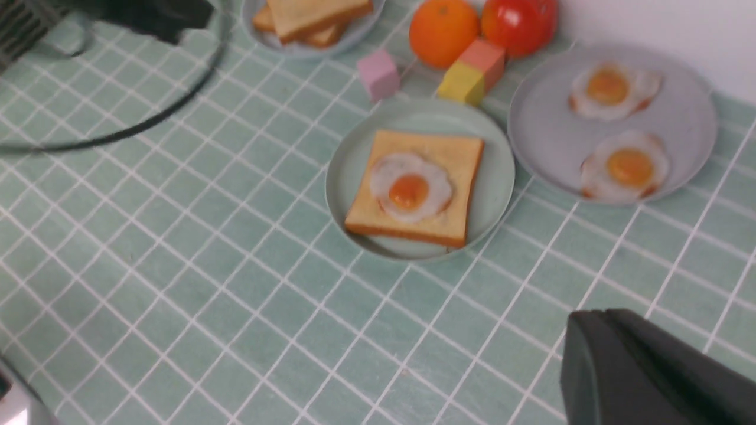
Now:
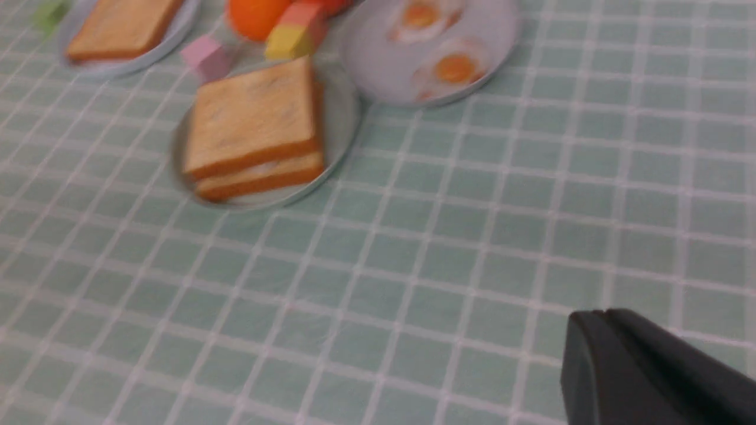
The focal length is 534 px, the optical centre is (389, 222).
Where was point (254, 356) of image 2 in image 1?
[361, 407]
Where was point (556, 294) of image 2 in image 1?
out of view
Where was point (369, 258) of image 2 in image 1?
[486, 351]
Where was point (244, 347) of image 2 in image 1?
[354, 395]
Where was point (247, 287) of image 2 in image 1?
[368, 334]
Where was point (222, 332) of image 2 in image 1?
[338, 371]
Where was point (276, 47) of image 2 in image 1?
[449, 87]
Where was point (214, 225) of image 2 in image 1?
[352, 258]
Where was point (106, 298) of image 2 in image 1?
[246, 297]
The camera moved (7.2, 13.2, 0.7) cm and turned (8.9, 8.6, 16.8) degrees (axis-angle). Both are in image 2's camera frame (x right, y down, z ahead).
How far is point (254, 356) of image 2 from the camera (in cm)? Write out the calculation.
Same point in image 1: (361, 407)
Lens distortion: small
Corrected for the turn = (361, 407) rotated by (-8.9, -8.6, -16.8) degrees = (348, 520)
Parallax in y = 520 - 356 = 164 px
Pixels from centre = 520 - 222 = 298 px
Depth = (focal length · move down - pixels from centre · move ahead) / parallax = (534 · 13.2 - 298 · 0.7) / 164 = (7048.8 - 208.6) / 164 = 6840.2 / 164 = 41.7 cm
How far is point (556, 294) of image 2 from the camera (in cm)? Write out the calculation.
Same point in image 1: out of view, so can't triangulate
Estimated depth ≈ 40.2 cm
